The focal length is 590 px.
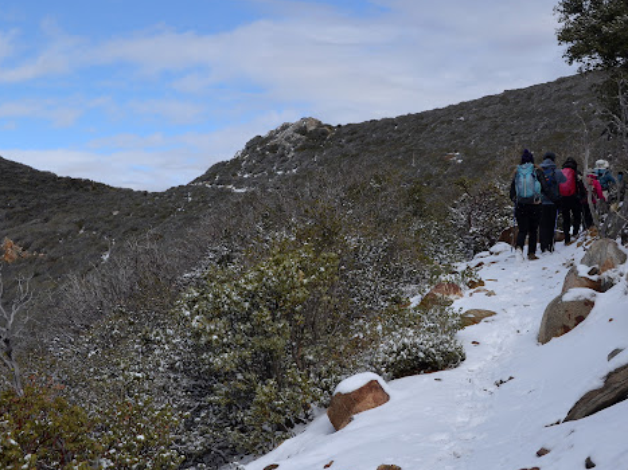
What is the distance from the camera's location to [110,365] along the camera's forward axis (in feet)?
33.0

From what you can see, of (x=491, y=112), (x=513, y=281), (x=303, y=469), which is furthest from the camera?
(x=491, y=112)

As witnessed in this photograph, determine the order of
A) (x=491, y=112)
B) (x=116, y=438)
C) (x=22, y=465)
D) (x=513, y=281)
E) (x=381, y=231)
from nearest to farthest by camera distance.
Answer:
(x=22, y=465) < (x=116, y=438) < (x=513, y=281) < (x=381, y=231) < (x=491, y=112)

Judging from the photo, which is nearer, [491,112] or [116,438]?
[116,438]

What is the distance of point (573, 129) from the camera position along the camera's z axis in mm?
29930

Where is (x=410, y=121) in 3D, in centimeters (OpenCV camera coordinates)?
(723, -846, 4406)

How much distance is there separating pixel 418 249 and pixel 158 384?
24.8 feet

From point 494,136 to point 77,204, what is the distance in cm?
3104

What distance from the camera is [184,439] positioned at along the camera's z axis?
8.32m

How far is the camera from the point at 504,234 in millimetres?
15444

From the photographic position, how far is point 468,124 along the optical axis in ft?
128

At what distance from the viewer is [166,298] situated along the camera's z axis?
44.6ft

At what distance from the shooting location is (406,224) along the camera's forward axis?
15788 mm

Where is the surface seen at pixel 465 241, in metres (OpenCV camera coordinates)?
(4.23, 0.17, 16.38)

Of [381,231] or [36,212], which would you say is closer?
[381,231]

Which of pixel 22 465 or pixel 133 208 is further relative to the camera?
pixel 133 208

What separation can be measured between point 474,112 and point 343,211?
29.5 metres

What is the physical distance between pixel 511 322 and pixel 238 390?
438 centimetres

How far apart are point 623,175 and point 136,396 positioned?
34.3 ft

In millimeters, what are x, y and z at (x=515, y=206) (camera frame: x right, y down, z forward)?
(4248, -609, 12363)

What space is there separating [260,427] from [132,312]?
652cm

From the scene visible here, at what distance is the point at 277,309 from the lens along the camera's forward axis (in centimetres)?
885

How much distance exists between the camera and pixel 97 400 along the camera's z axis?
8.72 metres
